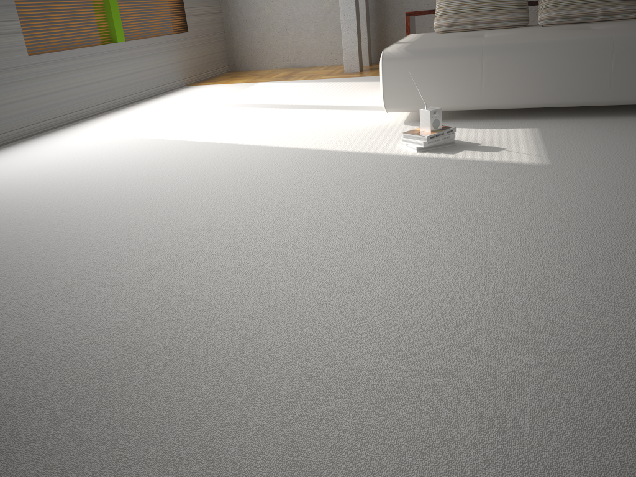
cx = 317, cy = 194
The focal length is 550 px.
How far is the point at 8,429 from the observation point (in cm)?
128

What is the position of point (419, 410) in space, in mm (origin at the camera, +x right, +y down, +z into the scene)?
(225, 478, 1217)

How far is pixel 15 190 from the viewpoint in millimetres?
3212

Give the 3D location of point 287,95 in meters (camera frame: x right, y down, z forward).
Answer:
(-0.31, -1.01, 5.64)

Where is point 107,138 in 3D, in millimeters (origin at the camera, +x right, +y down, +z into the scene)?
(-1699, -454, 4425)

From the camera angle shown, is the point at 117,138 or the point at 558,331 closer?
the point at 558,331

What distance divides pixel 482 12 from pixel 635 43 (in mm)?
1571

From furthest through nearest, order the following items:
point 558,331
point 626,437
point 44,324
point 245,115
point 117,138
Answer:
1. point 245,115
2. point 117,138
3. point 44,324
4. point 558,331
5. point 626,437

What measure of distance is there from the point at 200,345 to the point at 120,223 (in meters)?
1.18

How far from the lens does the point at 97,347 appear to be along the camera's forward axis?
157 centimetres

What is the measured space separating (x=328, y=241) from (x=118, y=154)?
7.53ft

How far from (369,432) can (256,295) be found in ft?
2.30

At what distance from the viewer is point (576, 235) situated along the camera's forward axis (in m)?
1.98

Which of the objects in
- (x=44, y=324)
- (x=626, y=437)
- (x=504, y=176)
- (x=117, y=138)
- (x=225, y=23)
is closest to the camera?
(x=626, y=437)

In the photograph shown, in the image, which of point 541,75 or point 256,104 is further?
point 256,104

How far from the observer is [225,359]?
4.79 feet

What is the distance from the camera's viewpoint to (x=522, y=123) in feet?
11.9

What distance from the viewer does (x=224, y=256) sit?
2080mm

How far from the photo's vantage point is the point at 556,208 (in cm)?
222

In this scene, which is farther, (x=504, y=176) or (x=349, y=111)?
(x=349, y=111)

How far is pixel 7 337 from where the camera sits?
167 centimetres

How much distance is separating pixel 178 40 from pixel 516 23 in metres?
4.25

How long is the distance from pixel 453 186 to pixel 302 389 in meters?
1.53
